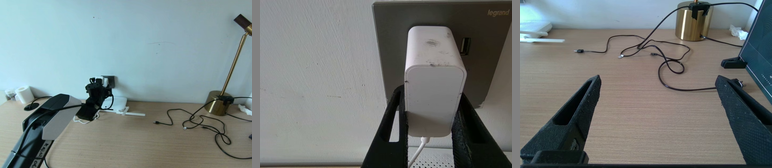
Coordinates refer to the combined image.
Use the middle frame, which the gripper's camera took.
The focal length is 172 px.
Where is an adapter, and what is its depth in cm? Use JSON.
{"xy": [432, 80], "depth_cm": 8.7}
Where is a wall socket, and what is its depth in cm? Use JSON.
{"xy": [489, 66], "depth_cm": 13.8}
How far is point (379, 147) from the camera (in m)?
0.078
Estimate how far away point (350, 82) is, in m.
0.163
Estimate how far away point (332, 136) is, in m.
0.217
